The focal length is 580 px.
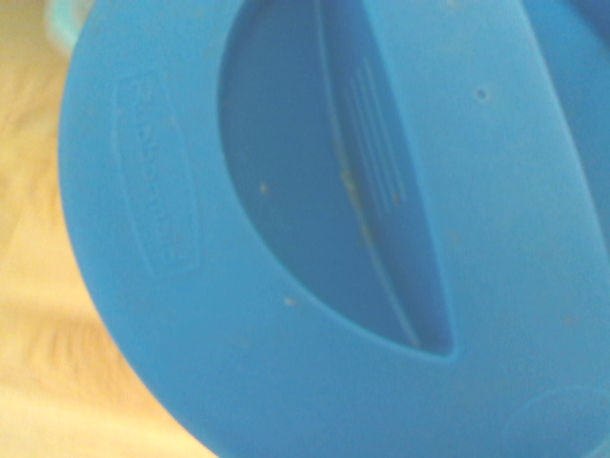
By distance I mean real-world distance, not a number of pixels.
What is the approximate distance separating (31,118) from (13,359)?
160mm

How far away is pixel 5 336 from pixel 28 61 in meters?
0.19

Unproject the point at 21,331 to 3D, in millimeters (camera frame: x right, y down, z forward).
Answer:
(-176, 67, 361)

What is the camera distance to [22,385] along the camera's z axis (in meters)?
0.35

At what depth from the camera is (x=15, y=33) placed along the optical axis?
41.5 cm

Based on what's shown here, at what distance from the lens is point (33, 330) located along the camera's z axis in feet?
1.19

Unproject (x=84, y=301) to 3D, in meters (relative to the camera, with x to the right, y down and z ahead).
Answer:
(-0.141, 0.050, 0.371)

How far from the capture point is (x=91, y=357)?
362 millimetres

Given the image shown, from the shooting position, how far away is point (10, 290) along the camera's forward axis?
0.37 m

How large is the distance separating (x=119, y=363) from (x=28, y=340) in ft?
0.19

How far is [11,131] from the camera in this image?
395 millimetres

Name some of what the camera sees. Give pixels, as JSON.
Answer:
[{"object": "lid", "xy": [315, 229]}]

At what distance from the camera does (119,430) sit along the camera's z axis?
35.2 centimetres

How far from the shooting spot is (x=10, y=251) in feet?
1.23

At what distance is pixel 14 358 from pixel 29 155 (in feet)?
0.44
